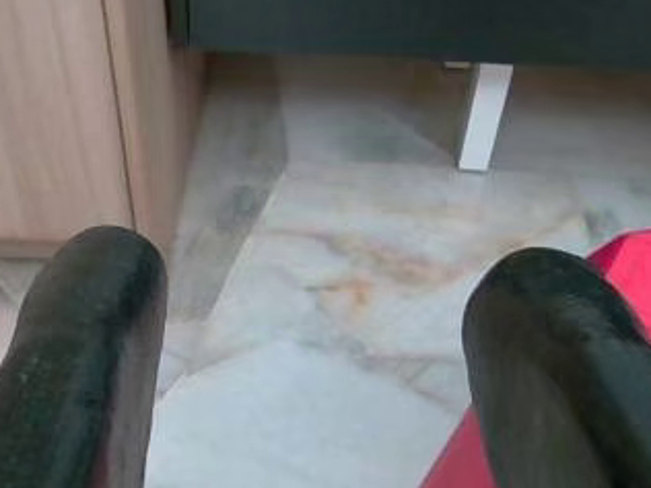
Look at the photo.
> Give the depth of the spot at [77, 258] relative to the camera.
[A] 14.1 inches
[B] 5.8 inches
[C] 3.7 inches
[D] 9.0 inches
C
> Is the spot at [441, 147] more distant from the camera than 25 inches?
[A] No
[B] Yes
B
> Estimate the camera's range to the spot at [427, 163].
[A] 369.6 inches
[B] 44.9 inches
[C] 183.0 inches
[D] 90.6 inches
B
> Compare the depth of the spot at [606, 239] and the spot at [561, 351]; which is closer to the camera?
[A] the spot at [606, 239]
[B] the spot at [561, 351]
B
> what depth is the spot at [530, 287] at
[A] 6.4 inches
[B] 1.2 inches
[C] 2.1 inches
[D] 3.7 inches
D
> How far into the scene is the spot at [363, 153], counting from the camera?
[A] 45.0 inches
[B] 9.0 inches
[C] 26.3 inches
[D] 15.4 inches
A
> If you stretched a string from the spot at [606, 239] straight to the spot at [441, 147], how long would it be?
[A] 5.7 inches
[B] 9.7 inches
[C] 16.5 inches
B
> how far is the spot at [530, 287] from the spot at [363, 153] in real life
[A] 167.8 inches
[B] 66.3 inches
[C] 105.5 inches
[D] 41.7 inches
D
